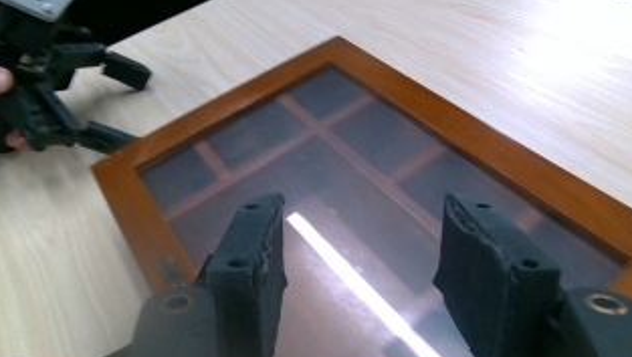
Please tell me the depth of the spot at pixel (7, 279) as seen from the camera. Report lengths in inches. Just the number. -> 11.9
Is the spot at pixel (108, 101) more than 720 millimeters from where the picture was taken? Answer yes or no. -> No
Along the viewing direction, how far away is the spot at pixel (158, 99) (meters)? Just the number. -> 0.417
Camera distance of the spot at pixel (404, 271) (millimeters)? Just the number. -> 202
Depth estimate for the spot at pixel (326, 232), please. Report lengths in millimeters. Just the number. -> 223
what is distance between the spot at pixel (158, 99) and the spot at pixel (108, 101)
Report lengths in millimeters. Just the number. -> 52
